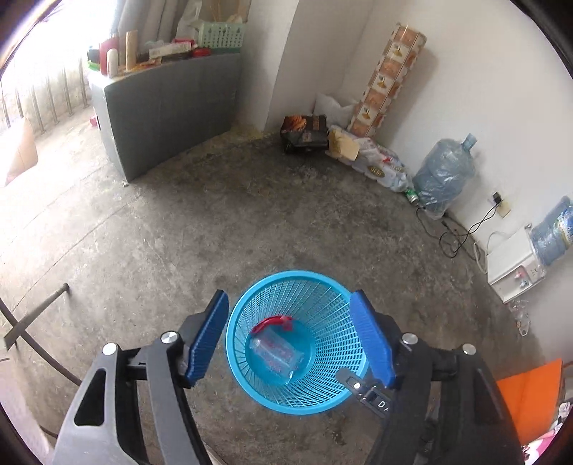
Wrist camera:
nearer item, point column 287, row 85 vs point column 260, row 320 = Point column 260, row 320.
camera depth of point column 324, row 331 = 470 mm.
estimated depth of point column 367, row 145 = 942 mm.
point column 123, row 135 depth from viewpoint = 513 mm.
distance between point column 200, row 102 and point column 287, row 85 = 404 mm.
